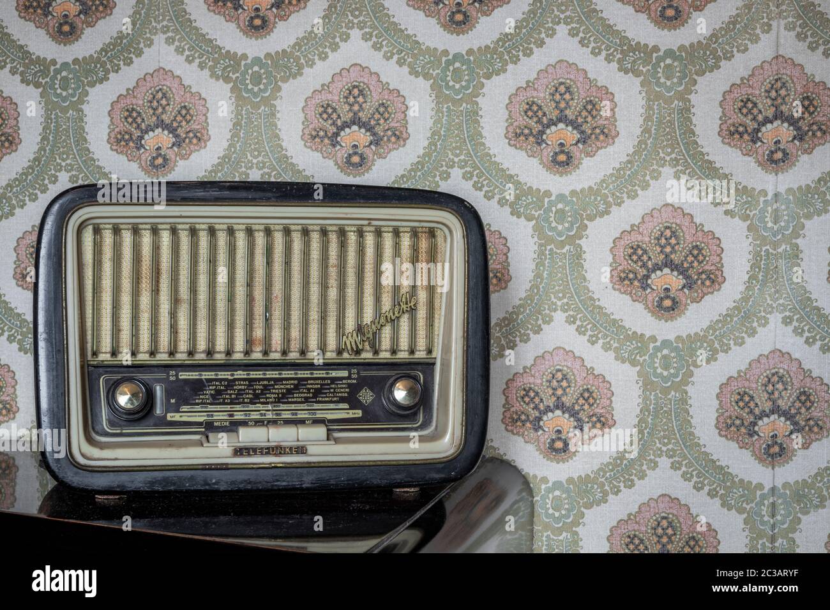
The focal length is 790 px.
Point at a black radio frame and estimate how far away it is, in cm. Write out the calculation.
Pixel: (279, 474)
Opposite edges: (34, 348), (489, 348)
Size in pixels = 489 − 34 = 455 px
Real size ≈ 33.8 cm
Distance from the camera = focal length × real size ÷ size in pixels = 790 × 33.8 ÷ 455 = 58.7 cm
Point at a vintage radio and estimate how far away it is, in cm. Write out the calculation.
Pixel: (260, 335)
Opposite edges: (38, 335), (486, 339)
Size in pixels = √((486 − 38)² + (339 − 335)²) = 448 px
Real size ≈ 33.7 cm
Distance from the camera = focal length × real size ÷ size in pixels = 790 × 33.7 ÷ 448 = 59.4 cm
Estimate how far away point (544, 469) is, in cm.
71.1
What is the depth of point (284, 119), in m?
0.684
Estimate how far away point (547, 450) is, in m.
0.710
